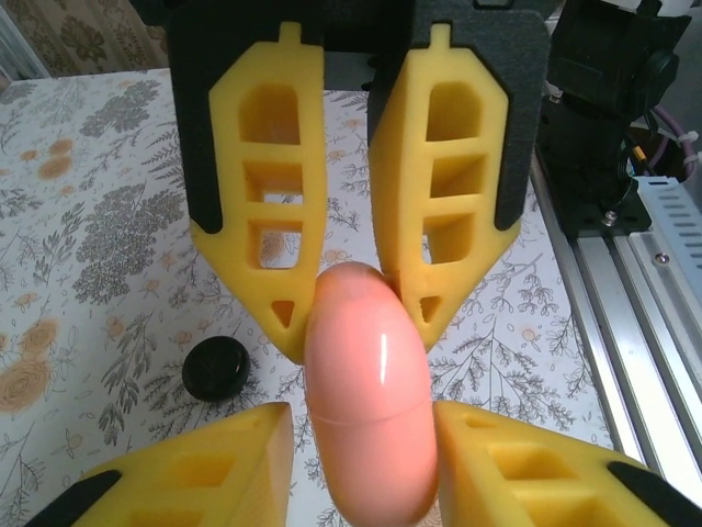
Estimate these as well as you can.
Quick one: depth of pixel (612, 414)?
0.278m
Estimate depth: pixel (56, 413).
0.317m
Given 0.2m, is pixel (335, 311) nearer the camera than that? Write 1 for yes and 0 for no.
1
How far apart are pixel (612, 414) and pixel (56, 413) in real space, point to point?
0.395m
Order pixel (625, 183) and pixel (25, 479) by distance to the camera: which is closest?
pixel (25, 479)
